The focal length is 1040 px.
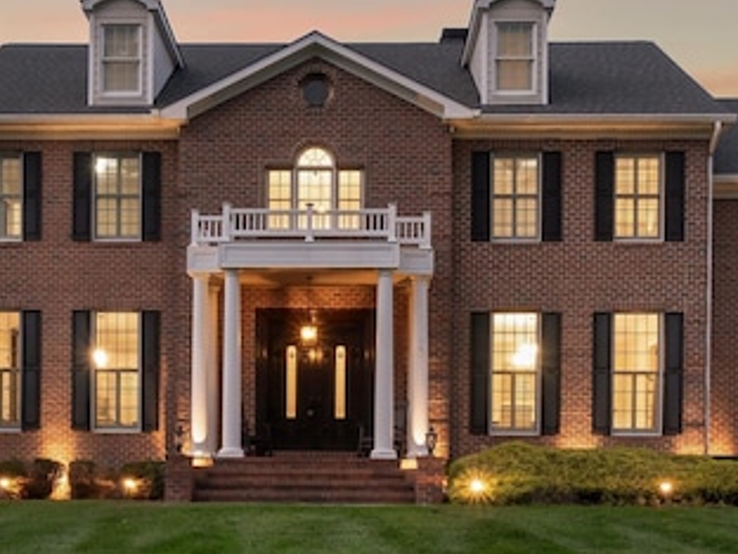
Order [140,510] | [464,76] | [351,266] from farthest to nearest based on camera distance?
[464,76] → [351,266] → [140,510]

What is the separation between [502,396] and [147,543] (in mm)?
10926

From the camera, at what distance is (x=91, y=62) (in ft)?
72.6

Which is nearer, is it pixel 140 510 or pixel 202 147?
pixel 140 510

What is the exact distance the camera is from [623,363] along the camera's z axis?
22235 millimetres

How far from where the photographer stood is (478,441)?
72.0ft

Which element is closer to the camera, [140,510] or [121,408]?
[140,510]

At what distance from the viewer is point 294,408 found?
22421 millimetres

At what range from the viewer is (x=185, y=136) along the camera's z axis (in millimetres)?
21554

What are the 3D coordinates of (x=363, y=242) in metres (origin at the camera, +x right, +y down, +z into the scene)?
(-0.13, -0.67, 20.22)

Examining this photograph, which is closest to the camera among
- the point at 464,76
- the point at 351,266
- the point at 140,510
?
the point at 140,510

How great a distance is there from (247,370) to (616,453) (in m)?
7.69

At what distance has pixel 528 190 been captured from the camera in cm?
2233

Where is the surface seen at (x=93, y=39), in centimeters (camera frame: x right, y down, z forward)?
(-599, -517, 2232)

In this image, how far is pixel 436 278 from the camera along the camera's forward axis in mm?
21837

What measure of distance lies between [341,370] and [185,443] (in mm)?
3686

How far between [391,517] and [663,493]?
18.3ft

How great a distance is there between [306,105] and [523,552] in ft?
39.3

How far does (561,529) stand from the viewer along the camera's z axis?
1421 cm

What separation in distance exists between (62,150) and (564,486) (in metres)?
12.3

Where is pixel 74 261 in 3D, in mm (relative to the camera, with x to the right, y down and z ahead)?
(-6275, -329, 21861)

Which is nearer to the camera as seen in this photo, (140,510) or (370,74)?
(140,510)

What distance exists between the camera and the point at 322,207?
21.7 meters
